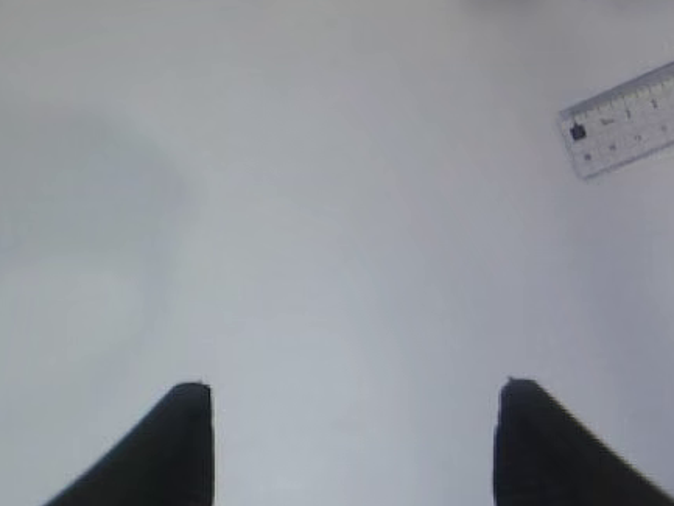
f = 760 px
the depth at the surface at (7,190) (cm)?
Estimated at 33.8 centimetres.
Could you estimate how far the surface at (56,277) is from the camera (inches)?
Looks like 13.4 inches.
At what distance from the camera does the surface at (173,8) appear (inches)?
Somewhere near 12.7 inches.
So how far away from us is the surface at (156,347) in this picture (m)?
The depth is 0.339 metres.
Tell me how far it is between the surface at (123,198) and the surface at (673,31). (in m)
That's roughly 0.236 metres.
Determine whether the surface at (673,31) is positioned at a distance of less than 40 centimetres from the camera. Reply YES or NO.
YES
